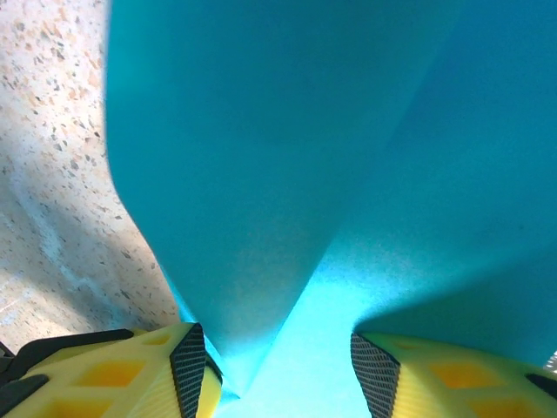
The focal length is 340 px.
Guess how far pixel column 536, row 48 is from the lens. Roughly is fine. It's roughly 4 cm from the lens.
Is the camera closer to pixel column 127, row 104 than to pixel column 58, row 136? Yes
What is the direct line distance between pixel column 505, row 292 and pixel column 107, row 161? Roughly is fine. Roughly 10 cm in a straight line.
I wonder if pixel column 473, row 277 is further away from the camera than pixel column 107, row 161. No
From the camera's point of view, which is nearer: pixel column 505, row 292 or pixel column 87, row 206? I'd say pixel column 505, row 292.
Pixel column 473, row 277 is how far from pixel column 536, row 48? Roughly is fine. 4 cm or so.
